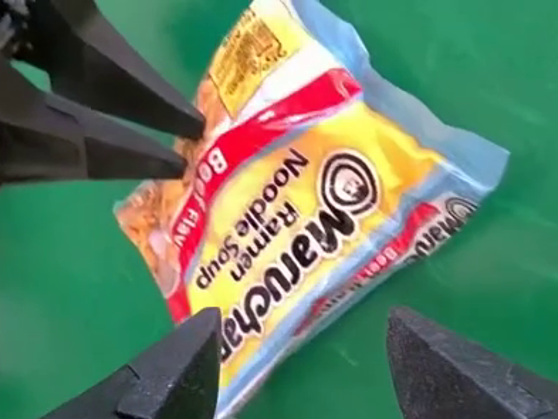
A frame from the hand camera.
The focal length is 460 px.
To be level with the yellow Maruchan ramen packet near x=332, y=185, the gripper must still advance 0.061 meters.
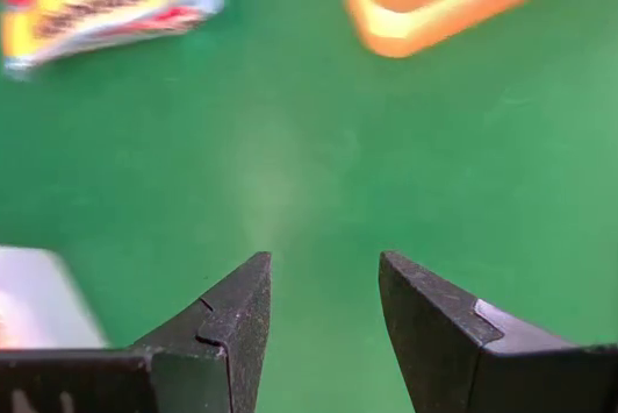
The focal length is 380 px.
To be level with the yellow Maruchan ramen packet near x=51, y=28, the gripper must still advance 0.173 meters.
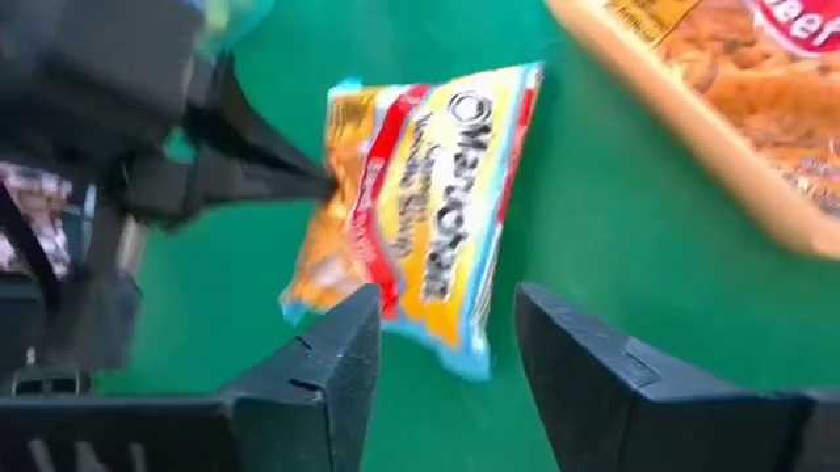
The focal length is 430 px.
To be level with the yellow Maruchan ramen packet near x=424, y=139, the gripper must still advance 0.102 meters.
